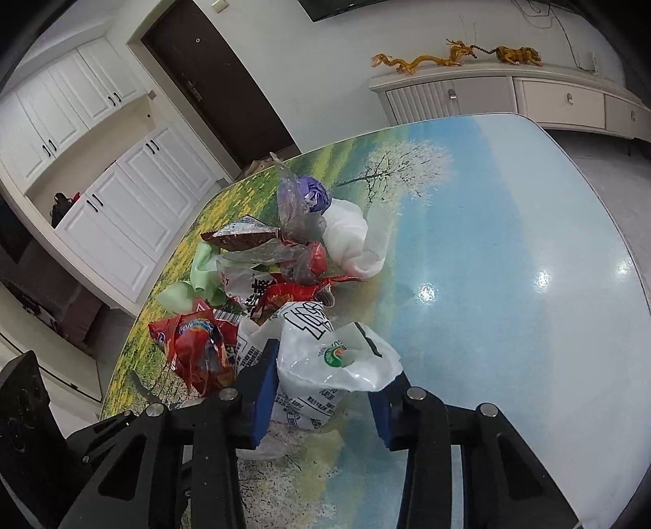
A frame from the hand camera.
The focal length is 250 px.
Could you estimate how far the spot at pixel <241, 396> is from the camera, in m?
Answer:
0.08 m.
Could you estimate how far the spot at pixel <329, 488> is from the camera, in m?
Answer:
0.09 m.
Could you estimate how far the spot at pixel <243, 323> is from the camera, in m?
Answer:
0.13 m.
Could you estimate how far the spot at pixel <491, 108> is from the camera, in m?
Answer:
0.67 m.
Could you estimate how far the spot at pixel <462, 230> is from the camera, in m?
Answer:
0.15 m.
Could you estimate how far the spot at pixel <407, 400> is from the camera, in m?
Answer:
0.07 m.
